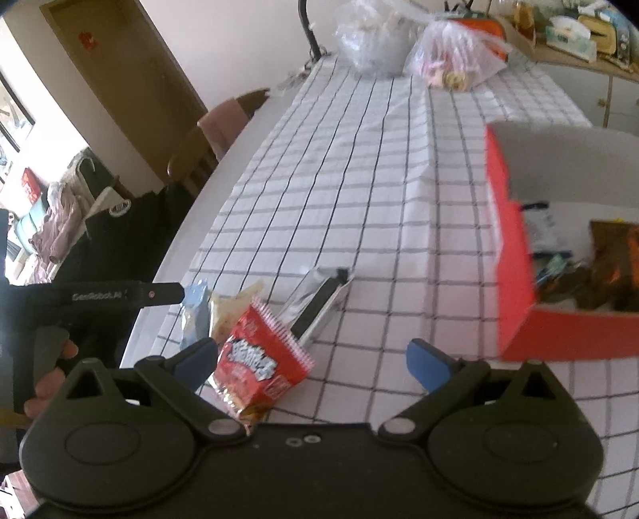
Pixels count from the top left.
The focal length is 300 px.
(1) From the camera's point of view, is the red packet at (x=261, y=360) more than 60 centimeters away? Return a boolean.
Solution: False
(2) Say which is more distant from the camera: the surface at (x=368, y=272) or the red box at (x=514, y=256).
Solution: Looking at the surface at (x=368, y=272) and the red box at (x=514, y=256), the one further back is the surface at (x=368, y=272).
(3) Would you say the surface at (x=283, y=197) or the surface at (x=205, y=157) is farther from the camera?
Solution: Comparing the surface at (x=205, y=157) and the surface at (x=283, y=197), the more distant object is the surface at (x=205, y=157).
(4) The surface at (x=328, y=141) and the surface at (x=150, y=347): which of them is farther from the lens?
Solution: Given the surface at (x=328, y=141) and the surface at (x=150, y=347), the farther one from the lens is the surface at (x=328, y=141).
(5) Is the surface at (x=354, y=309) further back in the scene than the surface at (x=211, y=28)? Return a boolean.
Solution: False
